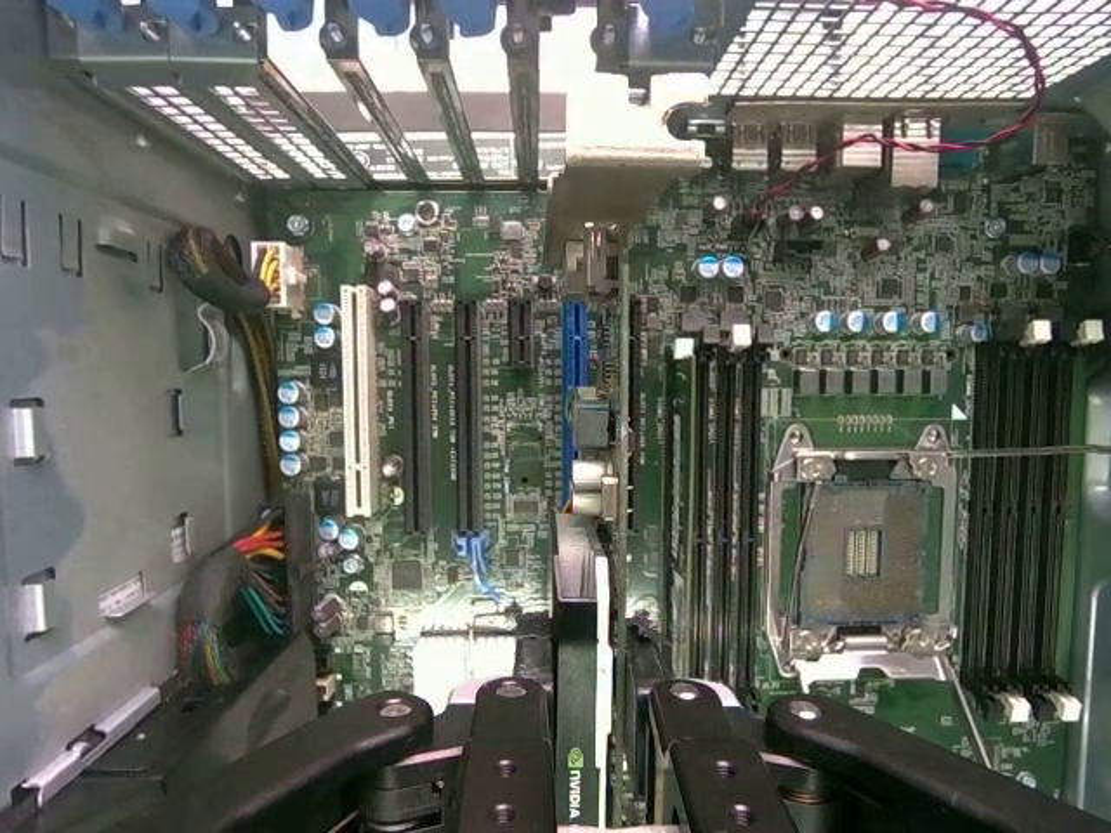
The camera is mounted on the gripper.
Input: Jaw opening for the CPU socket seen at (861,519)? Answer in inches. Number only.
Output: 3.0
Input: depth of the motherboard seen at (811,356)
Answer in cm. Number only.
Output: 26.7
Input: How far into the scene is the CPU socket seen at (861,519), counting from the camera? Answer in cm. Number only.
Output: 27.1
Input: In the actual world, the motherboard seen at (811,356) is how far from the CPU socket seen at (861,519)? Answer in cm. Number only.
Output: 6.8
